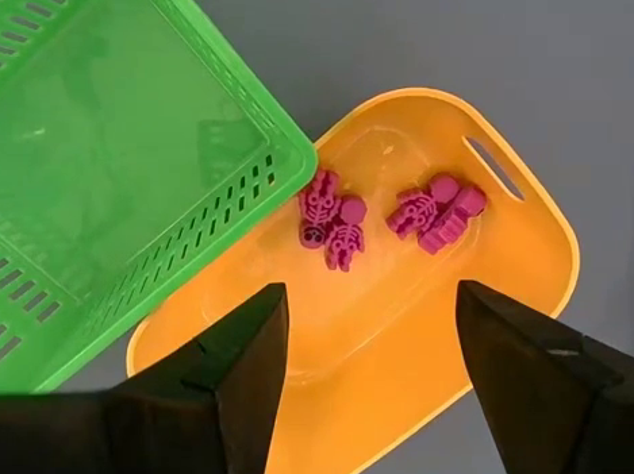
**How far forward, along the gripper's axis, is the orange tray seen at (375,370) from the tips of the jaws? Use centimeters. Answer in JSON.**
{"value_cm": 7.4}

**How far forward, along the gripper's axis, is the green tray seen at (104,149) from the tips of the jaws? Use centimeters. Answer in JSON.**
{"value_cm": 9.2}

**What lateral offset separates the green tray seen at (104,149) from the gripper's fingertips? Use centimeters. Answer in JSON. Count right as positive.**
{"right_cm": -10.6}

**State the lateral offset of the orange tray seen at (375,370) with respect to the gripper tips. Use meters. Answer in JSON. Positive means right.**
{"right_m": 0.011}

